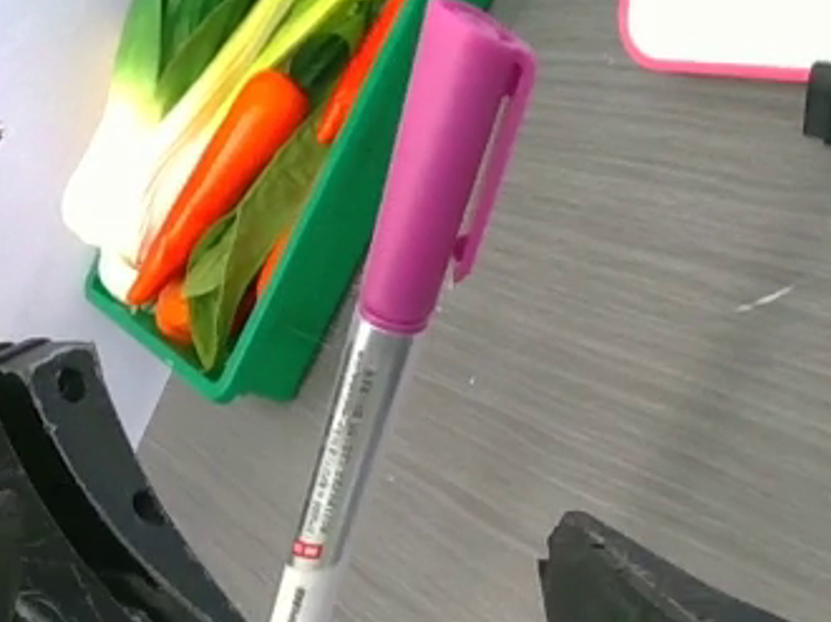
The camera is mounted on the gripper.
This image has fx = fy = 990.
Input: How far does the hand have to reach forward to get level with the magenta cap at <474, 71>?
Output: around 0.9in
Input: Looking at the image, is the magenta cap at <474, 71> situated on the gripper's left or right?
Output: right
